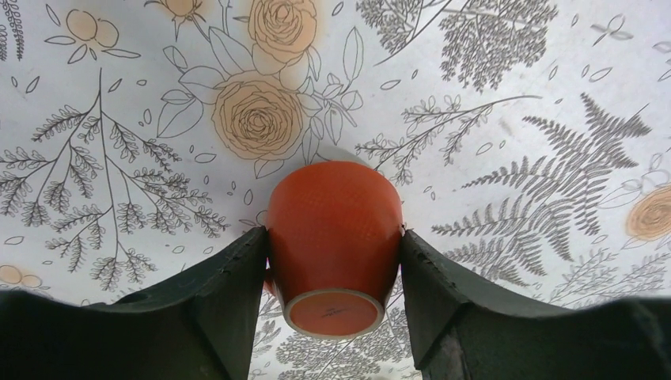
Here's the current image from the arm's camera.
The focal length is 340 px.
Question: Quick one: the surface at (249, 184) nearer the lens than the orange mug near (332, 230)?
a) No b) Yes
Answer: a)

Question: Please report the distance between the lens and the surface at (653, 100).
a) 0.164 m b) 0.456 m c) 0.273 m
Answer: a)

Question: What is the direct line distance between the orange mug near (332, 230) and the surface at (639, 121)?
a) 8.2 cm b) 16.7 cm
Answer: b)

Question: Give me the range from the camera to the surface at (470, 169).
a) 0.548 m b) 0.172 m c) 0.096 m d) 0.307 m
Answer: b)

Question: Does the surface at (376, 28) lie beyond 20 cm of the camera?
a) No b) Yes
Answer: a)

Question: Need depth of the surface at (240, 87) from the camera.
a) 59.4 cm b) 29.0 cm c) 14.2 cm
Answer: c)

